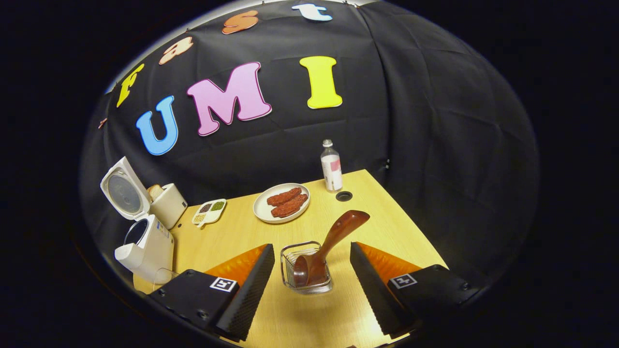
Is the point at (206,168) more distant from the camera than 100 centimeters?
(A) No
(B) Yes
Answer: (A) No
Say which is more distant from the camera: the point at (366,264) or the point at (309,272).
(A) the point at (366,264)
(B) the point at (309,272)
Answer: (B) the point at (309,272)
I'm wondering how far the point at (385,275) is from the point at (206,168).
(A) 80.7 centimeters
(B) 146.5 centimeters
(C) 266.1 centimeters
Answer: (A) 80.7 centimeters
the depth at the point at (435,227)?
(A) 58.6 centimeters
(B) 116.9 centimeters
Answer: (A) 58.6 centimeters
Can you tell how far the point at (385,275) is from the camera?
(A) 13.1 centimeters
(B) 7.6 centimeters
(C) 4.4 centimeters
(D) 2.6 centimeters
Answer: (B) 7.6 centimeters
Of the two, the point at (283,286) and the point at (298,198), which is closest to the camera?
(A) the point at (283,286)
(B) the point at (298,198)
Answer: (A) the point at (283,286)
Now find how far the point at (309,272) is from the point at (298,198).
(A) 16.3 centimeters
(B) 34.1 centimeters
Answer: (B) 34.1 centimeters
